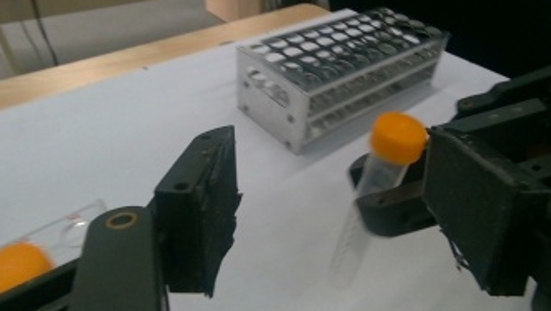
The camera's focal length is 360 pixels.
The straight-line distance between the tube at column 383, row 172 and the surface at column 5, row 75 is 197.5 centimetres.
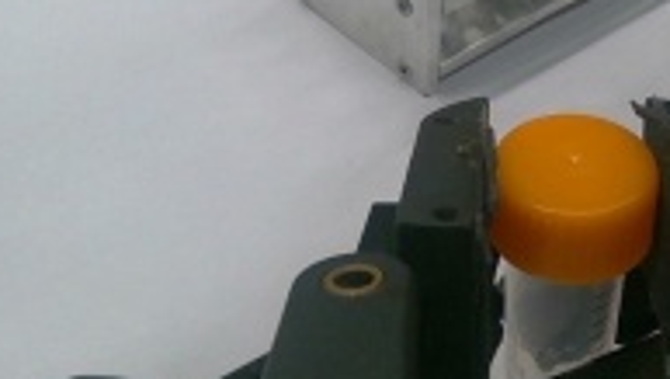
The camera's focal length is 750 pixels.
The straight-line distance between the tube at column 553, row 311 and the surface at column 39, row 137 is 24.6 centimetres.
